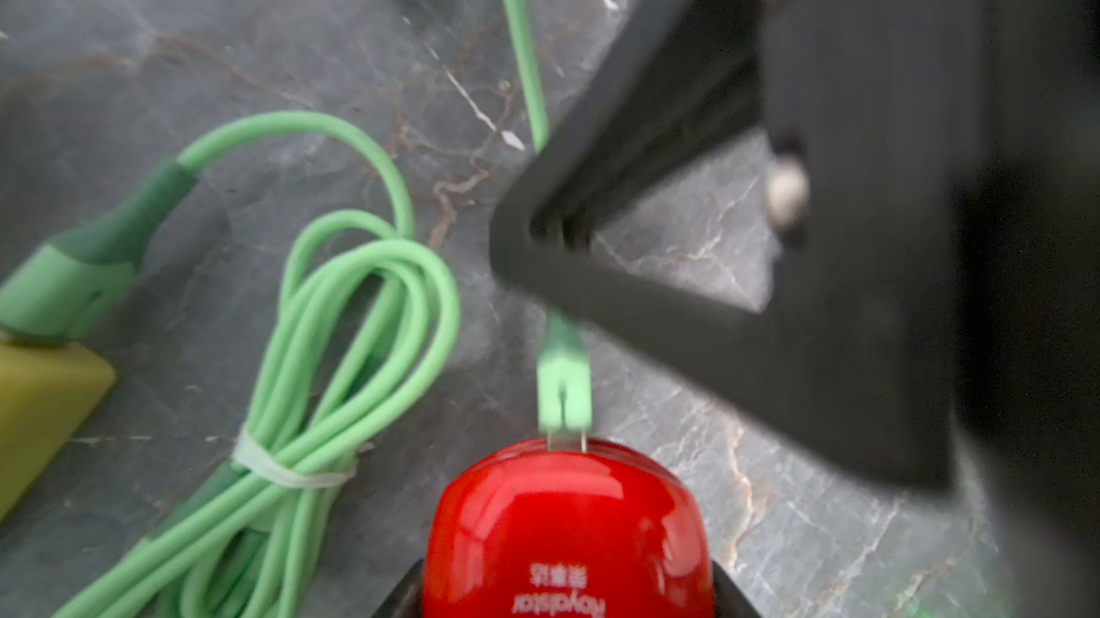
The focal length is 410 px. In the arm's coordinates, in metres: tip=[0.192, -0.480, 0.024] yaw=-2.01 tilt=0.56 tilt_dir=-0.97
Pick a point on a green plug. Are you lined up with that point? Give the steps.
Green plug: at (79, 266)
Spot straight below the gripper: (549, 542)
Gap right in the image: about -0.087 m
Gap up in the image: about 0.063 m
Image right, in the arm's axes = (cos(yaw), sin(yaw)) = (cos(-2.01), sin(-2.01)) = (-0.425, -0.905)
Image up, in the arm's axes = (-sin(yaw), cos(yaw)) = (0.905, -0.425)
Move = gap right * image right + gap up * image up = -0.087 * (-0.425, -0.905) + 0.063 * (0.905, -0.425) = (0.094, 0.052) m
Goal = tip + move = (0.192, -0.480) + (0.094, 0.052) = (0.286, -0.428) m
Length of the move = sqrt(0.094^2 + 0.052^2) = 0.107 m
Lined up (within 0.02 m)? 0.107 >= 0.02, so no
